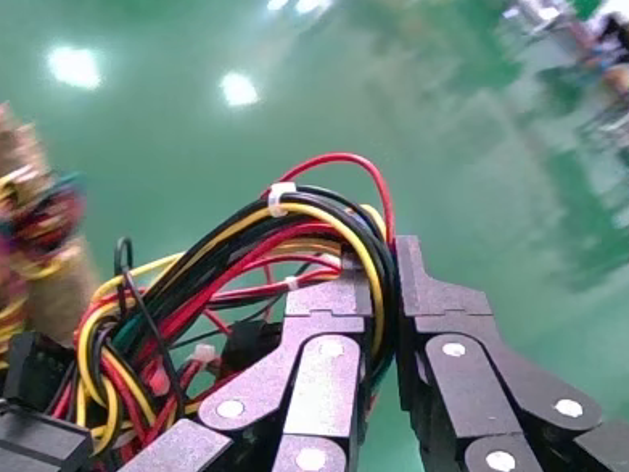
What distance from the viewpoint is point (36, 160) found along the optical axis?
0.398m

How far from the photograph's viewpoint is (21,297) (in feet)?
1.125

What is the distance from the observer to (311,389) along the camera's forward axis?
0.339 ft

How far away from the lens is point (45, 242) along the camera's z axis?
35.7cm

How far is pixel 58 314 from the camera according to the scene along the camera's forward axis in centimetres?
37.5

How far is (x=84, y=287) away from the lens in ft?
1.238
